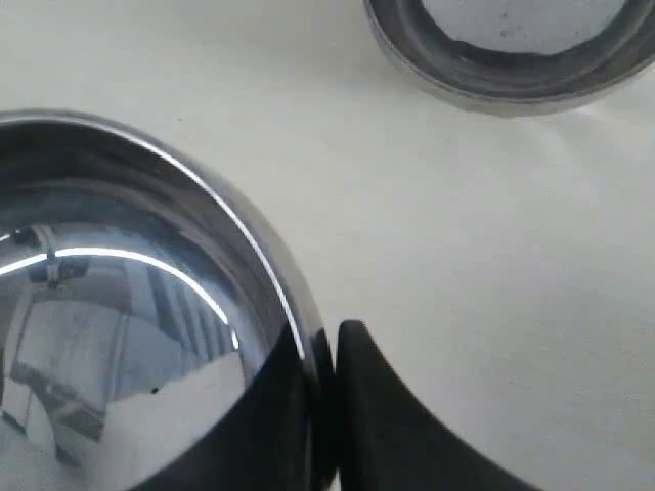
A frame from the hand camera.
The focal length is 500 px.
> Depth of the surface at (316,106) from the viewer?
About 0.273 m from the camera.
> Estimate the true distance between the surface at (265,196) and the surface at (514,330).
The distance is about 0.141 m.
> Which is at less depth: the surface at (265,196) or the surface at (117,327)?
The surface at (117,327), it seems.
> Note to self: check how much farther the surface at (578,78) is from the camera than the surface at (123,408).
Close to 0.059 m.
